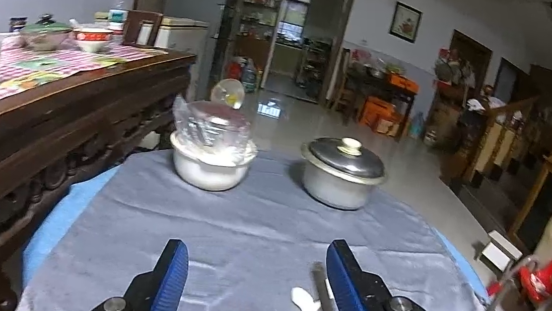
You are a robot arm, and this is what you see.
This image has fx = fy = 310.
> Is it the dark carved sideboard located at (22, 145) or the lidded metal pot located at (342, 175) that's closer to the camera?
the dark carved sideboard
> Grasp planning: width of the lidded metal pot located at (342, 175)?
~19.4 centimeters
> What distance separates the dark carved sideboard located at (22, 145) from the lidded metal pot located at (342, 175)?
~59.1 centimeters
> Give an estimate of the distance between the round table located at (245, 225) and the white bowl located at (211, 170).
~12.6 centimeters
